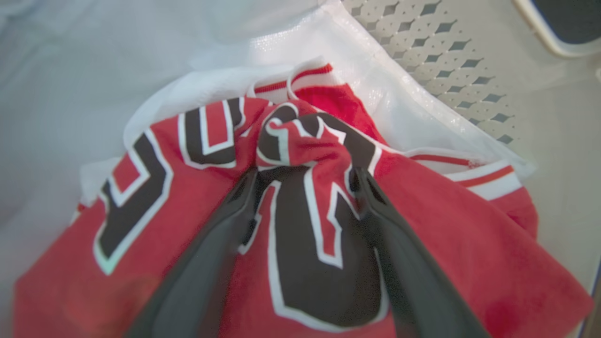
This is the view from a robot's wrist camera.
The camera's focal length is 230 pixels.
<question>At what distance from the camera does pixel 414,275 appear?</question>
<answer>About 60 mm.</answer>
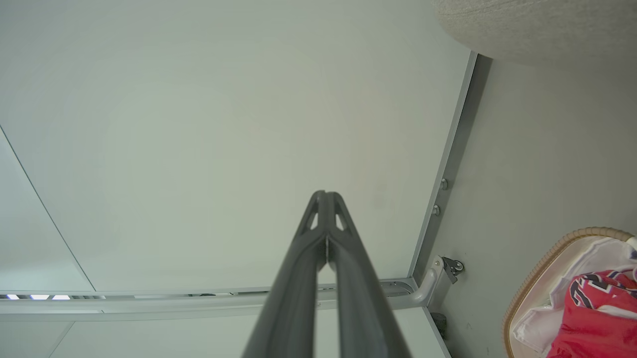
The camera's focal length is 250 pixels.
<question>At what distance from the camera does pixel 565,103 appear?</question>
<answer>About 427 mm.</answer>
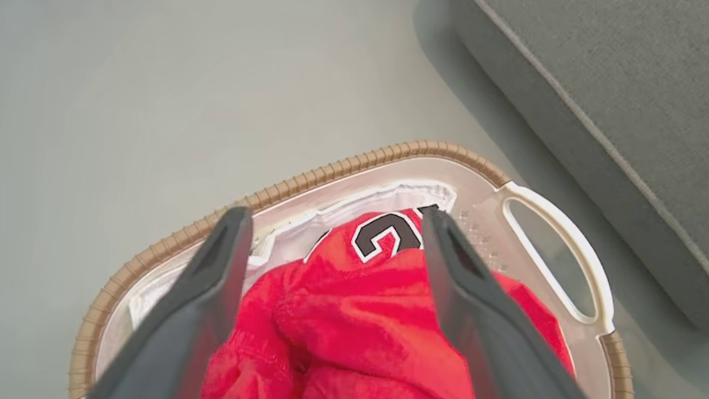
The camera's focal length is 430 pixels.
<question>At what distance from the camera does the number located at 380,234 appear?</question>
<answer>About 267 mm.</answer>
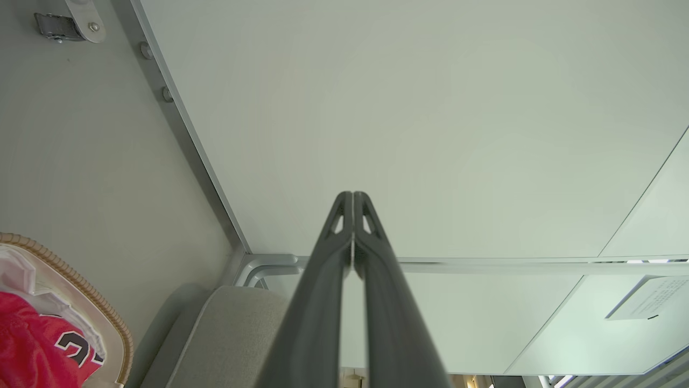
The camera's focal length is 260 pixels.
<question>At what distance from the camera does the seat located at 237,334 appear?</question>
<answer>About 549 mm.</answer>
